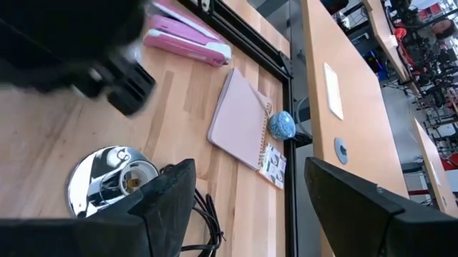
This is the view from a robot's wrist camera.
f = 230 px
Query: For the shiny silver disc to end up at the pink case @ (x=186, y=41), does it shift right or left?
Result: Right.
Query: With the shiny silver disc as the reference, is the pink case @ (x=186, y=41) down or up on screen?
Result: Up.
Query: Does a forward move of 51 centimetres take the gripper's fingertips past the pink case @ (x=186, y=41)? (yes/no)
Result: Yes.
